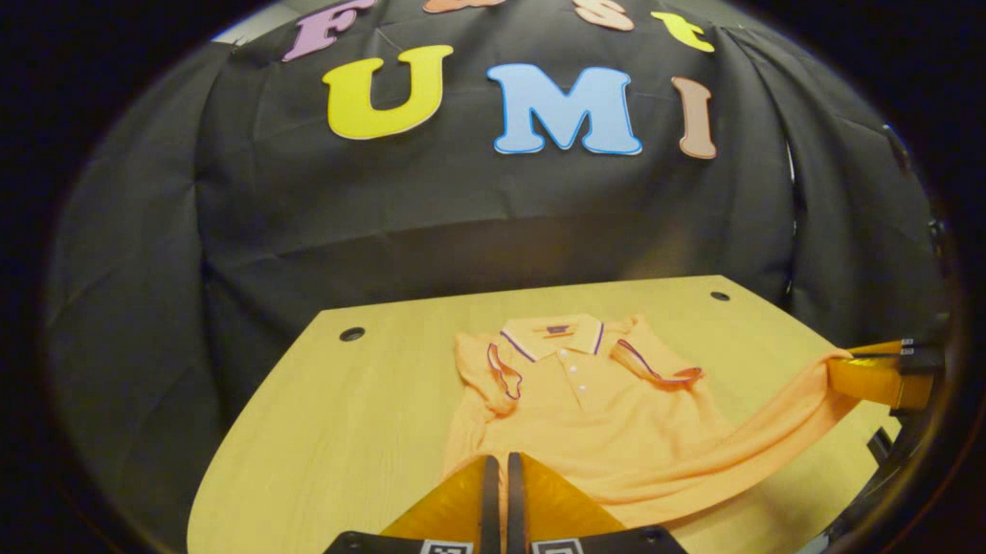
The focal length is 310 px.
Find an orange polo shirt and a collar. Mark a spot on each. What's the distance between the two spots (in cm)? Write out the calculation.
Orange polo shirt: pixel (583, 395), depth ~ 39.2 cm
Collar: pixel (524, 330), depth ~ 55.1 cm
Difference across the image ~ 11.8 cm
Depth difference = 55.1 - 39.2 = 15.9 cm
Straight-line distance = sqrt(difference across the image**2 + depth difference**2) = sqrt(11.8**2 + 15.9**2) = 19.8 cm
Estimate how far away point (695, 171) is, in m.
0.613
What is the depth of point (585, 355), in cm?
47.3
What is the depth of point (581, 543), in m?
0.064
